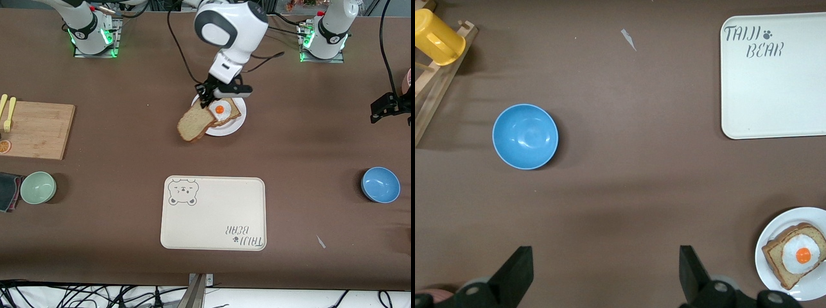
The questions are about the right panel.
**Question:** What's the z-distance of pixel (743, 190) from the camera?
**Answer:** 57.0 cm.

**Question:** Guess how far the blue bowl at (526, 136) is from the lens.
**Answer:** 54.4 cm.

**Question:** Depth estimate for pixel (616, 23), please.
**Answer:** 53.7 cm.

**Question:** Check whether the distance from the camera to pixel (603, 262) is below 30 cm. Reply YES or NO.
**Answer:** NO.

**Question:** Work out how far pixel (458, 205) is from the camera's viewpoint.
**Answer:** 56.8 cm.

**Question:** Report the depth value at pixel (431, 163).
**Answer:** 55.9 cm.

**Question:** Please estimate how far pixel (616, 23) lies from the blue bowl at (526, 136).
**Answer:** 31.6 cm.

